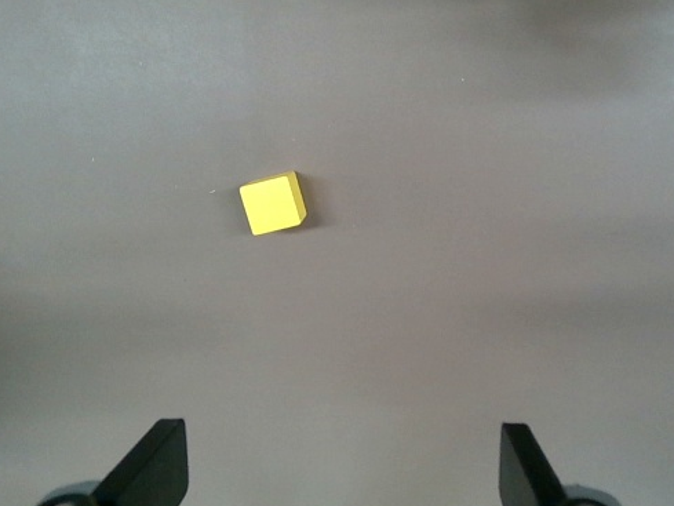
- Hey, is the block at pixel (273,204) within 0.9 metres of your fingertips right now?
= yes
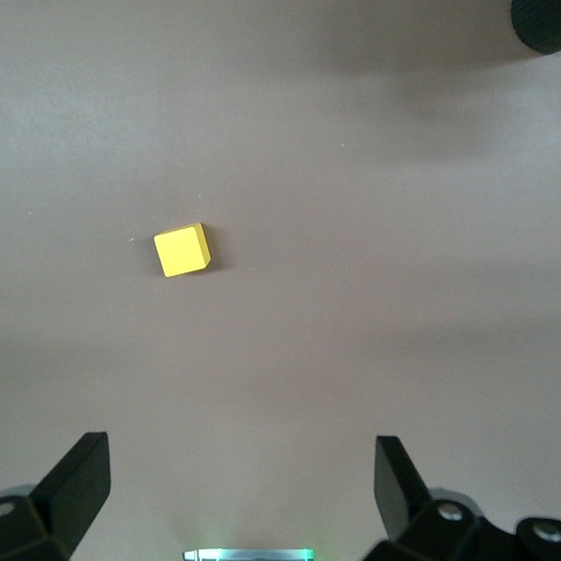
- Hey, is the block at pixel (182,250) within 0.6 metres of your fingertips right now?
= yes
